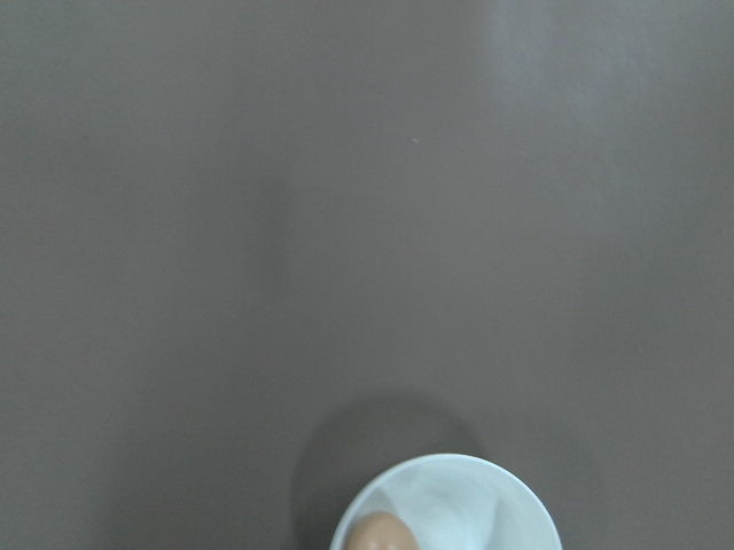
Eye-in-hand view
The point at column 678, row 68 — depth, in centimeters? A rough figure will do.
I'd say 38cm.
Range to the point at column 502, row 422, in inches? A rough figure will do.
13in, roughly.
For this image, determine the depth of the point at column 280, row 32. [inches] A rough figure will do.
Close to 14in.
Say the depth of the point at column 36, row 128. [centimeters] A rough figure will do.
Around 33cm.
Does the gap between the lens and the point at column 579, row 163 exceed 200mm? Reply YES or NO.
YES
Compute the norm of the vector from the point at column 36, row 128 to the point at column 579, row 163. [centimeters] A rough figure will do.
35cm
